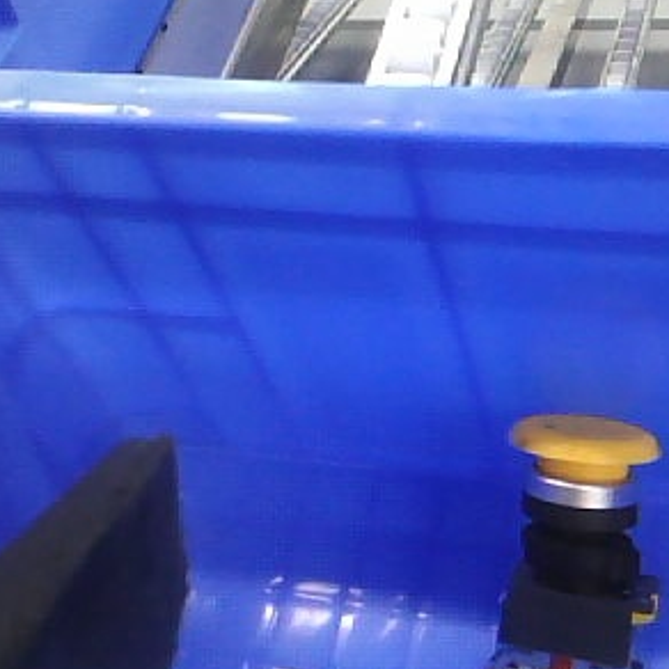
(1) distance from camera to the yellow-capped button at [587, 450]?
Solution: 10.5 inches
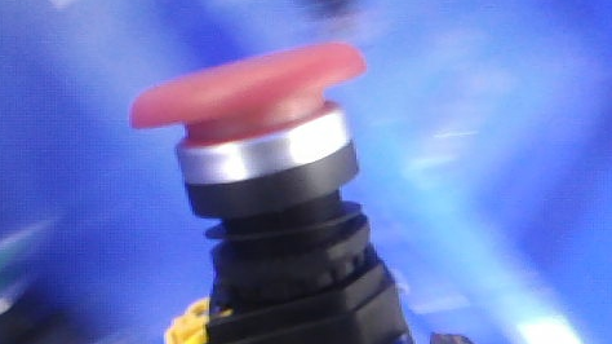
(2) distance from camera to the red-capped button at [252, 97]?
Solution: 3.7 inches
